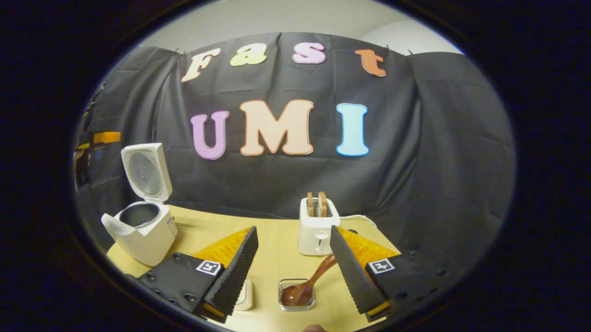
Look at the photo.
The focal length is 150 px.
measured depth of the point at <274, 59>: 58.7 centimeters
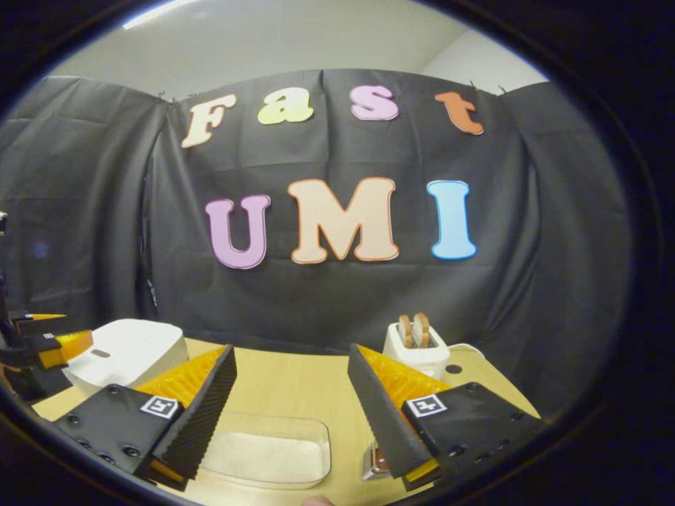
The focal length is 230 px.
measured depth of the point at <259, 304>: 75.3 centimeters
